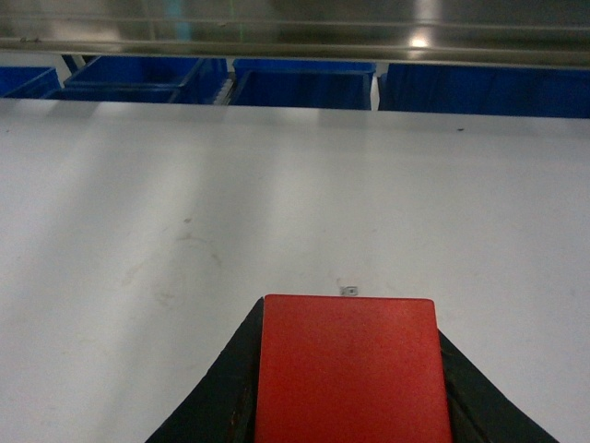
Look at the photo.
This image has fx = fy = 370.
Q1. I'd like the distance from the camera to the white counter at pixel (276,204). Roughly is fine.
A1. 0.35 m.

